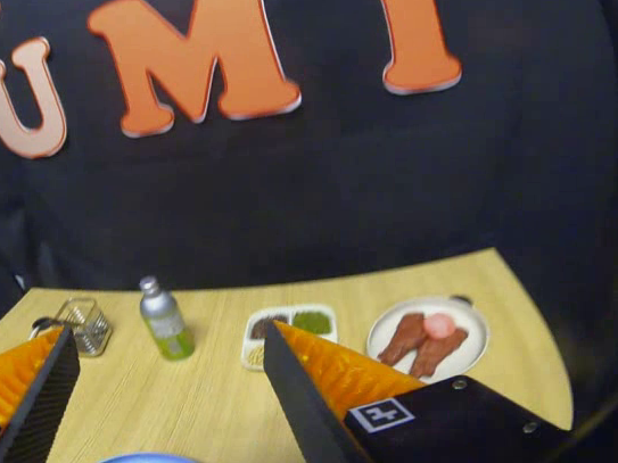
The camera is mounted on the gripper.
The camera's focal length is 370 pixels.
measured depth of the white tray seen at 299,315 (cm):
68.7
the small bottle seen at 166,319 camera range (cm):
54.1
depth at the worktop seen at 158,404 (cm):
50.9
distance from camera to the spot at 196,263 (cm):
86.9
the spot at 235,448-to-spot at 323,163 depth gap (cm):
27.7
true distance the worktop seen at 158,404 to the spot at 235,448 (cm):
16.1
